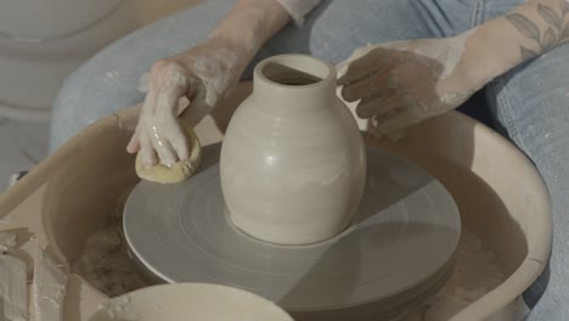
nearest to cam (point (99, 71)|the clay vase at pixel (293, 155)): The clay vase at pixel (293, 155)
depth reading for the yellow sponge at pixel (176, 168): 48.6 in
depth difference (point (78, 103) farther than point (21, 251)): 11.7 in
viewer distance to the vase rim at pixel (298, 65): 45.9 in
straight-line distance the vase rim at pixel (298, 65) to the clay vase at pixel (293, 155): 3.6 in
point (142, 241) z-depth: 46.0 in
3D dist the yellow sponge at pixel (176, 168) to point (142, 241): 3.9 in
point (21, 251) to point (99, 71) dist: 13.8 in
